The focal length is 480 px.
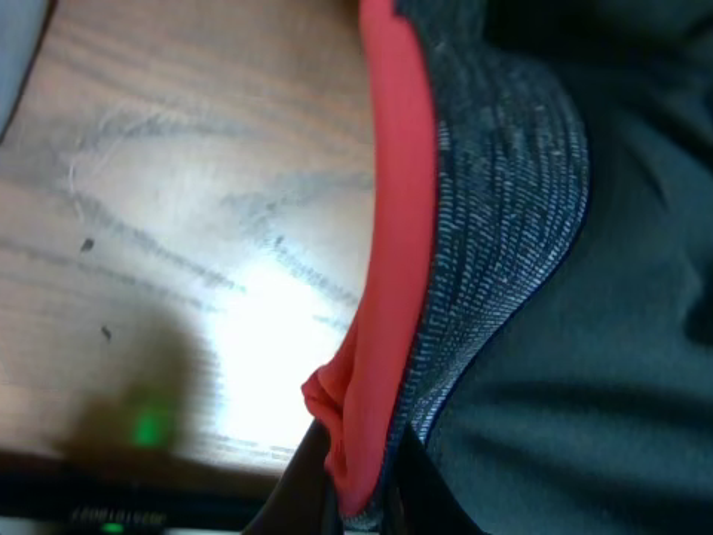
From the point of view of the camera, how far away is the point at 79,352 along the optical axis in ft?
0.760

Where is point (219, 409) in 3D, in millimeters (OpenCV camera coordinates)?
(-73, 76, 258)

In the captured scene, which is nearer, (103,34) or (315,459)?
(315,459)

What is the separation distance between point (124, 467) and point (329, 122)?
0.709 feet

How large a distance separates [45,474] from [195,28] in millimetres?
242

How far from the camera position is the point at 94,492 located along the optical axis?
0.263m

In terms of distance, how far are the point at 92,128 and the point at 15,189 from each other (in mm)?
42

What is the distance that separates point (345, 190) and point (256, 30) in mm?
73

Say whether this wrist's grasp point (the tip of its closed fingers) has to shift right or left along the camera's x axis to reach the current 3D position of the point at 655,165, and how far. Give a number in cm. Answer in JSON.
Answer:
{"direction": "right", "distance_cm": 12.9}

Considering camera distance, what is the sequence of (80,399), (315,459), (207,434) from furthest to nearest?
(207,434), (80,399), (315,459)

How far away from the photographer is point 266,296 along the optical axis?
0.234 meters

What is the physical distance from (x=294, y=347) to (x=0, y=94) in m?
0.160

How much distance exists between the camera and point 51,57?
0.179m

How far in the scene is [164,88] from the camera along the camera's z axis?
18.9 centimetres

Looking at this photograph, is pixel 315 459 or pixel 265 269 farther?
pixel 265 269

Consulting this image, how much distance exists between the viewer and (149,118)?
193 mm

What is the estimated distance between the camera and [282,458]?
0.279 metres

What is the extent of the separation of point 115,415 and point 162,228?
0.109 meters

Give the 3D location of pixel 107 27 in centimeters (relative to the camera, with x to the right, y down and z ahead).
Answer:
(-9.2, -8.9, 17.8)

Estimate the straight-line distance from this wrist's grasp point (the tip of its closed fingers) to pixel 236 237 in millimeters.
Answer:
143

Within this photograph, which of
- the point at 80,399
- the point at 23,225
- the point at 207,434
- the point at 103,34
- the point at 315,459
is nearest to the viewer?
the point at 315,459

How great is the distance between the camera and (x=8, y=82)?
0.563ft

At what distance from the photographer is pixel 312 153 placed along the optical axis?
0.683ft

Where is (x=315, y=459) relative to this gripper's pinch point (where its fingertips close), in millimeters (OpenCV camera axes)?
(-6, -5, -23)

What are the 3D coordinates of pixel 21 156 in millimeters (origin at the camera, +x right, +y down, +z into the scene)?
(-133, -44, 192)

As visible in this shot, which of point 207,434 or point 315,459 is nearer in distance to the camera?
point 315,459

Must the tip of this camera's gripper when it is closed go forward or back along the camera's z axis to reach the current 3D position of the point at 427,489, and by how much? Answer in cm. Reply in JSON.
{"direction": "back", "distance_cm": 3.3}
